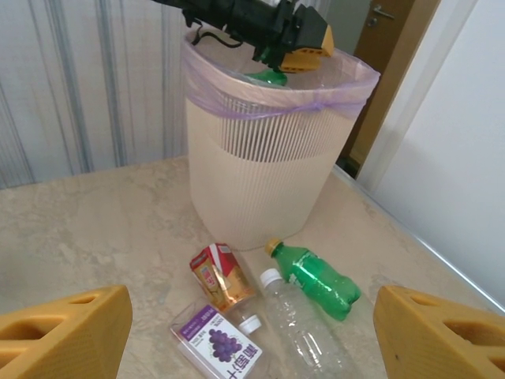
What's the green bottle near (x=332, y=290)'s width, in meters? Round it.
I'd estimate 0.05 m.
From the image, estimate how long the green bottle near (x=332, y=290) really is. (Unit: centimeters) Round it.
Approximately 15 cm.
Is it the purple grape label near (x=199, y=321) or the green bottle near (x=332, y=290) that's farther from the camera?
I think the green bottle.
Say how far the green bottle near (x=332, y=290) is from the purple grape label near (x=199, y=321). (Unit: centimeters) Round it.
Around 20 cm.
